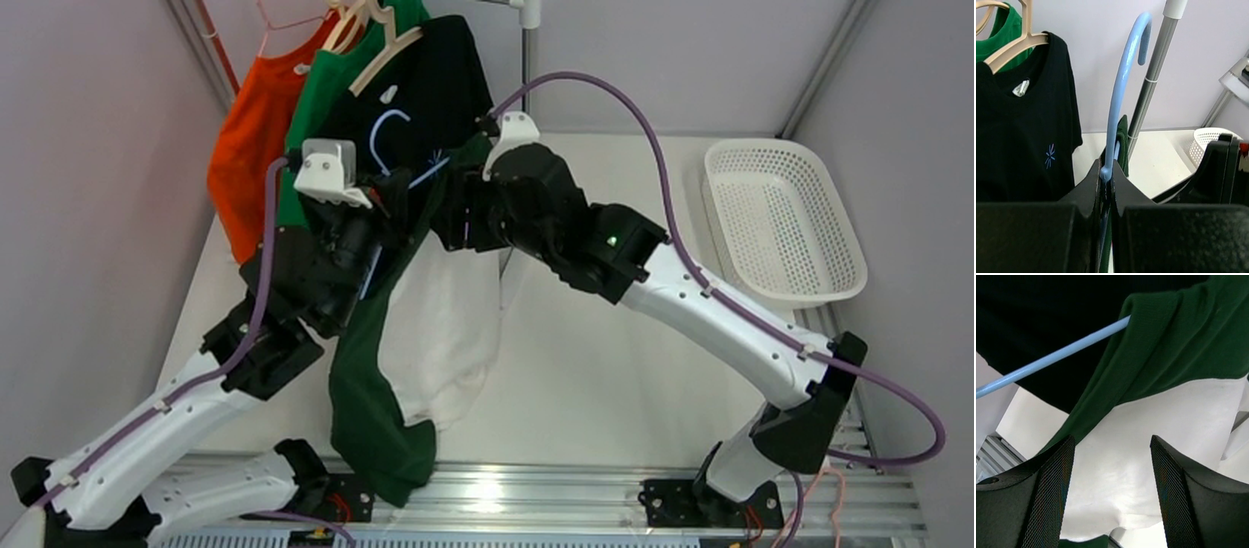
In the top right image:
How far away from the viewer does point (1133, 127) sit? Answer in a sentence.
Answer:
Point (1133, 127) lies at roughly 42.3 cm from the camera.
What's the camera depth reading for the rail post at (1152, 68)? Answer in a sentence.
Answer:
The range from the camera to the rail post at (1152, 68) is 34.4 cm.
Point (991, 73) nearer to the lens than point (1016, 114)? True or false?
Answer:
True.
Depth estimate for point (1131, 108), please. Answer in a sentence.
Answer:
Along the camera's viewing axis, point (1131, 108) is 81.0 cm out.
